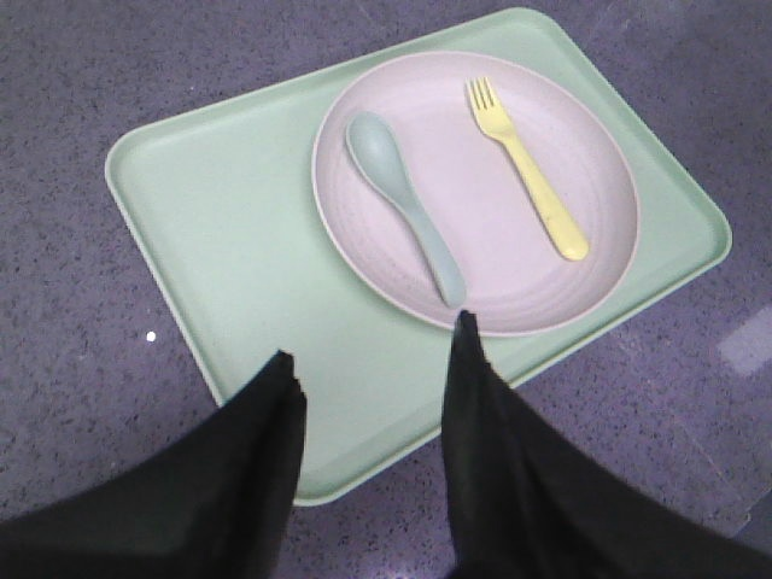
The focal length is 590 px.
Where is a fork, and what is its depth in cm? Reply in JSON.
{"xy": [491, 117], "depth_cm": 45.9}
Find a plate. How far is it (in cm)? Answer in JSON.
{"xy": [524, 290], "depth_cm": 40.2}
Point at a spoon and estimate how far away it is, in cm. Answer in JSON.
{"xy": [370, 141], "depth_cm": 41.6}
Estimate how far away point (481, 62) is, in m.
0.46
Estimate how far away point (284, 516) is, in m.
0.11
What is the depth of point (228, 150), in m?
0.41
